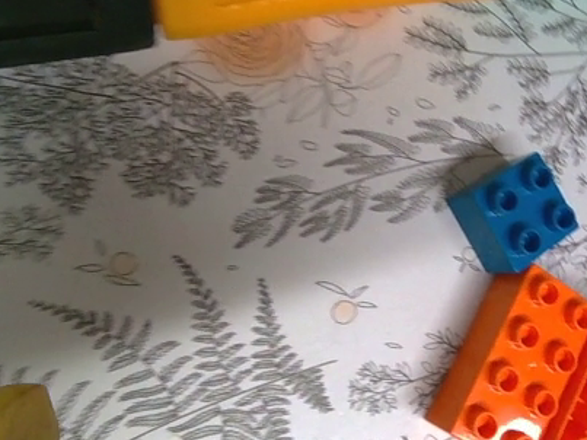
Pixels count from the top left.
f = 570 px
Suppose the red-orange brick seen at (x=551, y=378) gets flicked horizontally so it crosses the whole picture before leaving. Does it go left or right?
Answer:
left
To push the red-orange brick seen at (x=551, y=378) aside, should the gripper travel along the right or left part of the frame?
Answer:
right
